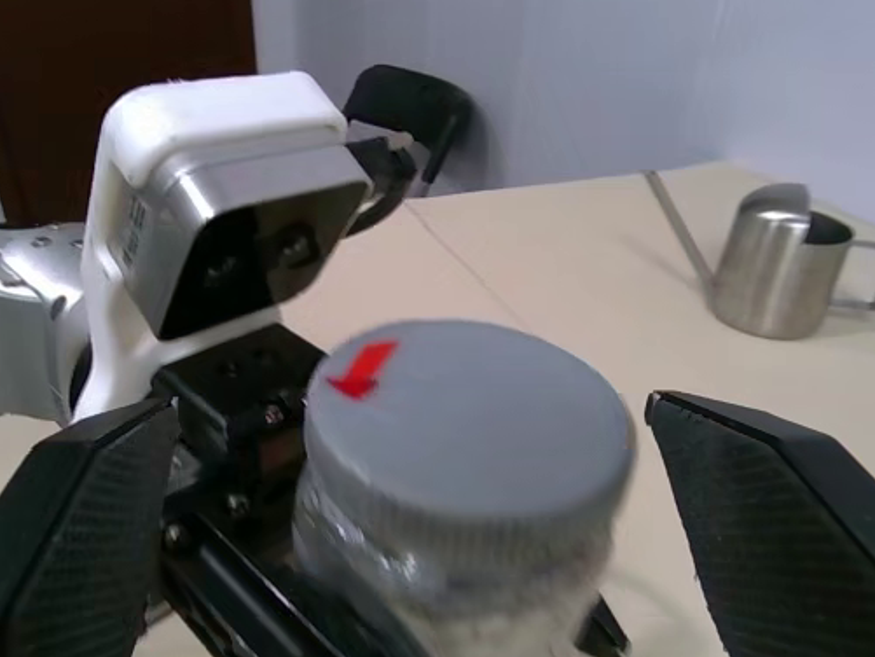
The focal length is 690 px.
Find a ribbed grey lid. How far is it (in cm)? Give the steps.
Position in the image: (484, 453)
Edges: (306, 445), (631, 445)
Size in the image = 631 − 306 = 325 px
Real size ≈ 4.7 cm
Depth = focal length × real size / size in the image = 690 × 4.7 / 325 = 10.0 cm
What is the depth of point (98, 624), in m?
0.07
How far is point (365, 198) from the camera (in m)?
0.14
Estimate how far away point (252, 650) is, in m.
0.11
